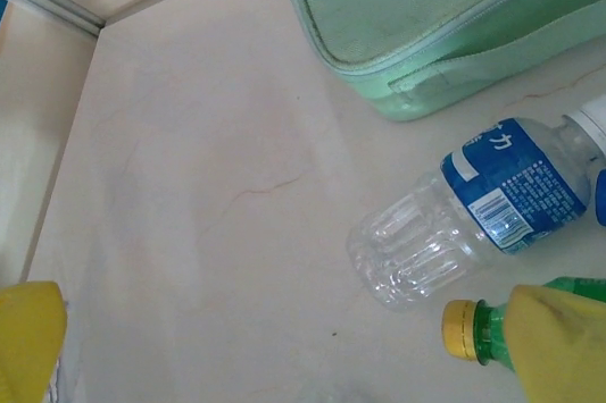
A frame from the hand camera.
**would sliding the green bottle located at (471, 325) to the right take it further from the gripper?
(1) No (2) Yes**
(2)

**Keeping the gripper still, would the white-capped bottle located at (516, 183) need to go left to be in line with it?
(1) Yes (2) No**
(1)

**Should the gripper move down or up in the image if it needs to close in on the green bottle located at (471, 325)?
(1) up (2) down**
(2)

